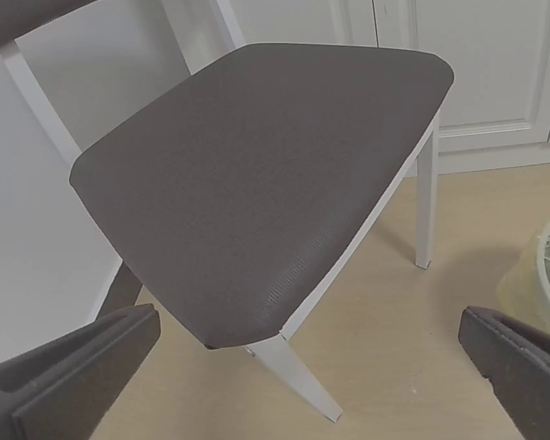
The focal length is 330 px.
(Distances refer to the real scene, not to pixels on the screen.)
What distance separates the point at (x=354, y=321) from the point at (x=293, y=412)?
0.196 m
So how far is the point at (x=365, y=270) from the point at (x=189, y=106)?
0.476 m
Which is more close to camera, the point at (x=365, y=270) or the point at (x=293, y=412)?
the point at (x=293, y=412)
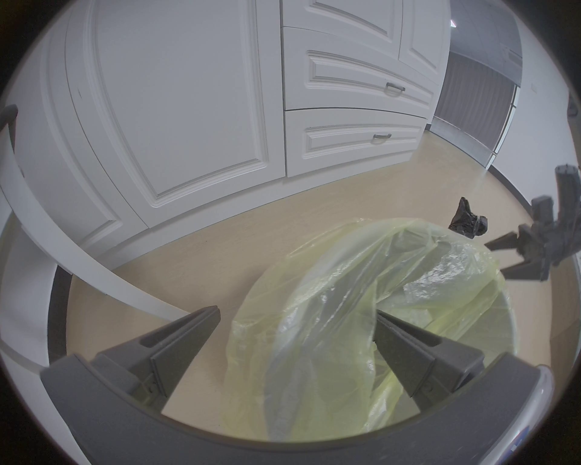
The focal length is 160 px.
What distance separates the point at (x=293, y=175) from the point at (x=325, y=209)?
0.142 m
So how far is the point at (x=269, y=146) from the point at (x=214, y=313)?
0.368 m
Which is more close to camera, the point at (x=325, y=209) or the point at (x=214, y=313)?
the point at (x=214, y=313)
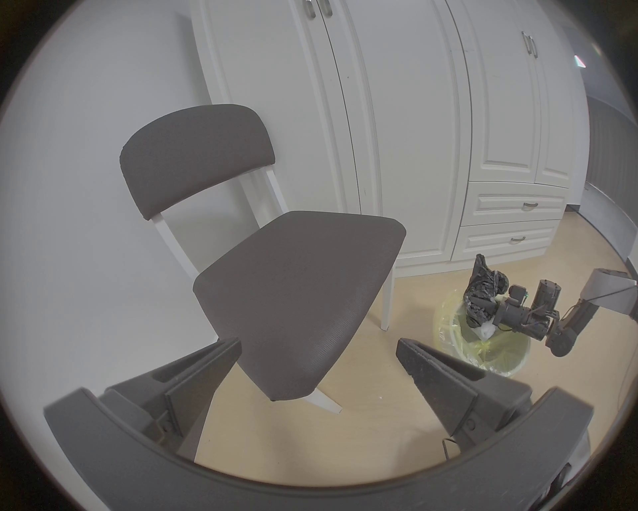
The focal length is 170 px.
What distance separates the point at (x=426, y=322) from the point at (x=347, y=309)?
0.553 m
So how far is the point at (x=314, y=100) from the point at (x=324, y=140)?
0.119 m
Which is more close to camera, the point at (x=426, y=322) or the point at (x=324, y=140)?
the point at (x=324, y=140)
